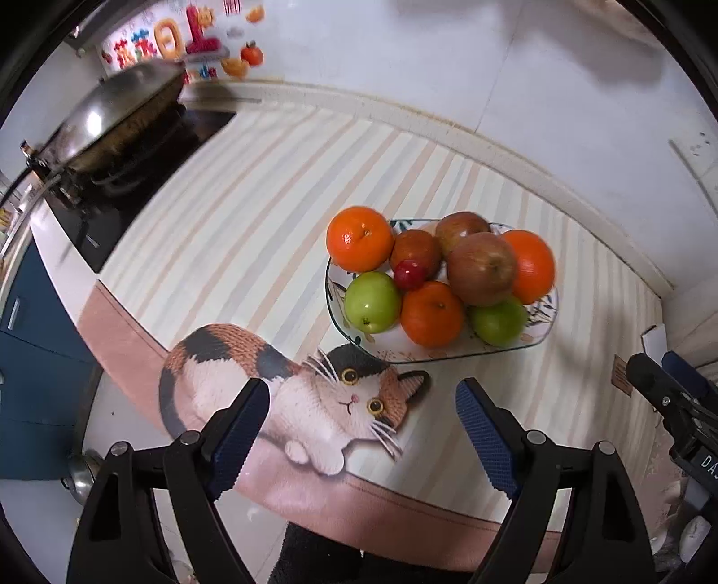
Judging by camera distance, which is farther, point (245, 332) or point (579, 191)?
point (579, 191)

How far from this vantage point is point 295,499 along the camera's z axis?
0.221 m

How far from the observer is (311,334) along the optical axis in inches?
11.06

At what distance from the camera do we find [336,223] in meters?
0.244

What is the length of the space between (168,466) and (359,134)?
0.474 m

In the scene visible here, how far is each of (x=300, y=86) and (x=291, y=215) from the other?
30.6cm

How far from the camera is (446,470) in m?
0.237

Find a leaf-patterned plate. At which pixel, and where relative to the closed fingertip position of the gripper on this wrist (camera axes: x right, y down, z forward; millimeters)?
(545, 315), offset (222, -22, 146)

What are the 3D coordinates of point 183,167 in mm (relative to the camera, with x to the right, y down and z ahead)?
(-309, -239, 363)

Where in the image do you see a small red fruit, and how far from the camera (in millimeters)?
[409, 275], 240 millimeters

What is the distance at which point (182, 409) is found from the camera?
0.243m

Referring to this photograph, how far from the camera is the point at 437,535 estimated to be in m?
0.209

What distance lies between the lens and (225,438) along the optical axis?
0.238 feet

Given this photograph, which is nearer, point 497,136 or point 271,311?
point 271,311

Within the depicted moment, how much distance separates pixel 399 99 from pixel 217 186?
1.055 feet

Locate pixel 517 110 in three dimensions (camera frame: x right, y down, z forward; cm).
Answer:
(22.6, -28.1, 27.5)

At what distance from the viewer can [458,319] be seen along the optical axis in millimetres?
240

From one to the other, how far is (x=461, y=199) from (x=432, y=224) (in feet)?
0.313

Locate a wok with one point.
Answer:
(121, 108)

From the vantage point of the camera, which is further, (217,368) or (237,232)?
(237,232)
